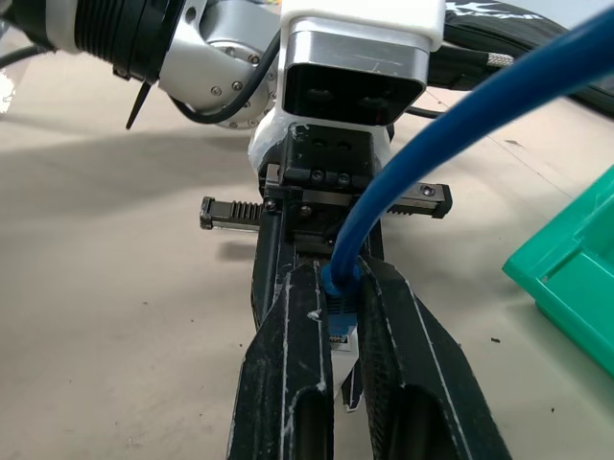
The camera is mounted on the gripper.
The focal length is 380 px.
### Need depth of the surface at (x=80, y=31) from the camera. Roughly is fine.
174 millimeters

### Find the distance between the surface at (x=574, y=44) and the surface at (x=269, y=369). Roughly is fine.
61 millimeters

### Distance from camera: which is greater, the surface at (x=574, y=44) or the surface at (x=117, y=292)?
the surface at (x=117, y=292)

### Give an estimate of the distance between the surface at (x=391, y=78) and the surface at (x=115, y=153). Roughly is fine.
201 millimeters

